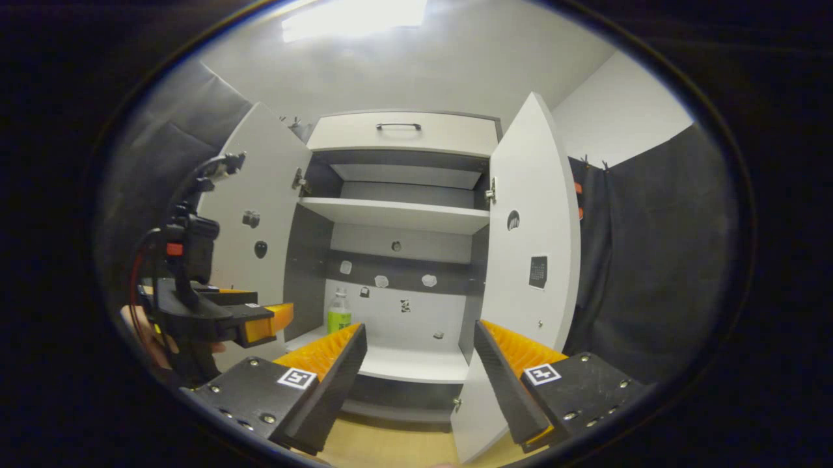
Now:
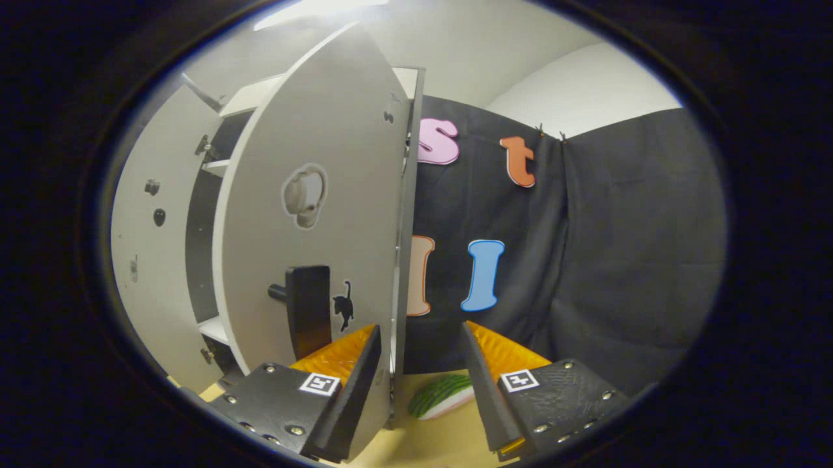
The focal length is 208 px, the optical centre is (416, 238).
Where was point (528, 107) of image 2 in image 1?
[570, 135]
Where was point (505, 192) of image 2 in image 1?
hidden
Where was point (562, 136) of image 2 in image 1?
[605, 166]
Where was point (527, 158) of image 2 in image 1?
[577, 193]
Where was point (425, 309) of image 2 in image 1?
hidden
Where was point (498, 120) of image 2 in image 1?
hidden
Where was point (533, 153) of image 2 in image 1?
[581, 186]
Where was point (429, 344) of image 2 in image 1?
hidden
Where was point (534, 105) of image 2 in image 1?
[575, 133]
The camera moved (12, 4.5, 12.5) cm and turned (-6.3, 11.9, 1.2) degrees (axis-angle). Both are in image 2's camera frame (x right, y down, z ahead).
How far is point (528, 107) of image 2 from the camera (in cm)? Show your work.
Match in image 1: (570, 135)
Lens distortion: too large to triangulate
Depth ≈ 123.0 cm
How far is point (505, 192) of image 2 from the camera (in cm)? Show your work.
Match in image 1: hidden, so can't triangulate
Depth ≈ 79.8 cm
